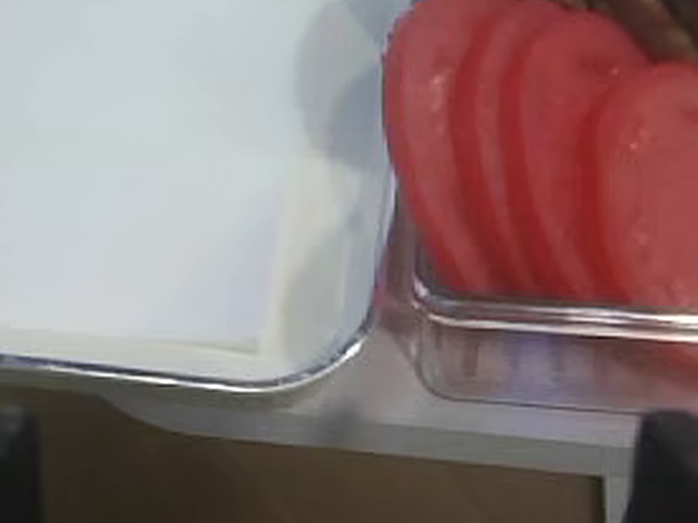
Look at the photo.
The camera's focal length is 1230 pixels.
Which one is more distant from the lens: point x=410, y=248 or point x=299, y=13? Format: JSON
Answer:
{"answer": "point x=299, y=13"}
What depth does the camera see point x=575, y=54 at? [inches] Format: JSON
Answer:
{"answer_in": 11.9}
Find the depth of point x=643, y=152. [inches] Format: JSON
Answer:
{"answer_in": 11.5}
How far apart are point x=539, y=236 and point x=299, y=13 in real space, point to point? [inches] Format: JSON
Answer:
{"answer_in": 5.3}
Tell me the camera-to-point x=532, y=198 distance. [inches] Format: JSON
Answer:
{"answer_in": 10.9}
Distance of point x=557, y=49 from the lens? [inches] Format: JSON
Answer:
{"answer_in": 11.8}
